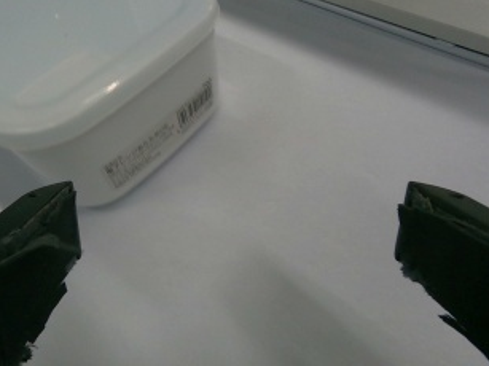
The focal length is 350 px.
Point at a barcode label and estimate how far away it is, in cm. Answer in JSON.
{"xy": [140, 155], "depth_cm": 16.2}
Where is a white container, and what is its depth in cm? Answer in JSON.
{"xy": [72, 64], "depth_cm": 21.8}
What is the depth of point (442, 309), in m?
0.13
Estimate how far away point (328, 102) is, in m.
0.19
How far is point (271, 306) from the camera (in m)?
0.14
